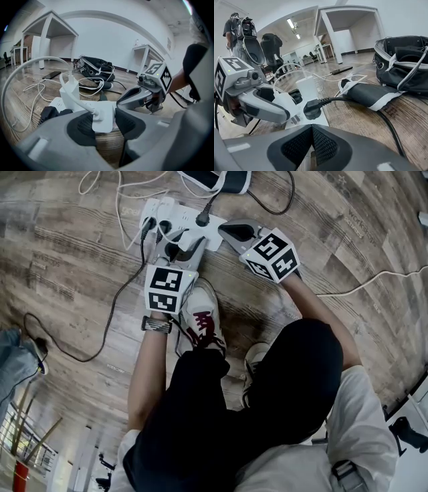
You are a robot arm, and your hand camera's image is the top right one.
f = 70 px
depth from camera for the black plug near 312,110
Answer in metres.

0.129

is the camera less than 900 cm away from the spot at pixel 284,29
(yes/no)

Yes.

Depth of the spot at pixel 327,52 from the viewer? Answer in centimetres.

431.2

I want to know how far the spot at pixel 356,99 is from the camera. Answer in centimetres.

13.7

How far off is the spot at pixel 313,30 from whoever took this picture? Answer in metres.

4.811

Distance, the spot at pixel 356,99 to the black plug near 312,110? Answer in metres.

0.094

